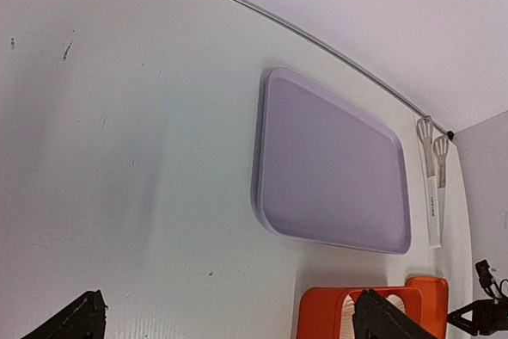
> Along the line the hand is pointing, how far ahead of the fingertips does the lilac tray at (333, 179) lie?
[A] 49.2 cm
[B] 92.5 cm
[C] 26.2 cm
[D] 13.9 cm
[C]
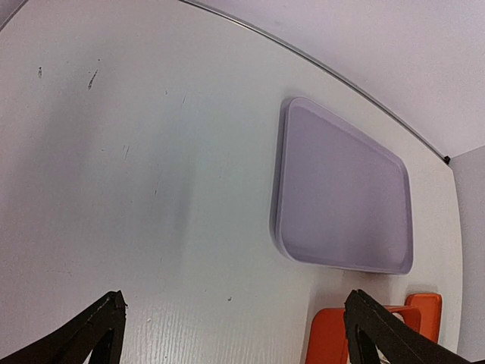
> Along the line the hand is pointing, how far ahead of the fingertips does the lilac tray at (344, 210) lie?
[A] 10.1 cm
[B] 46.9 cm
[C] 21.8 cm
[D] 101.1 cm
[C]
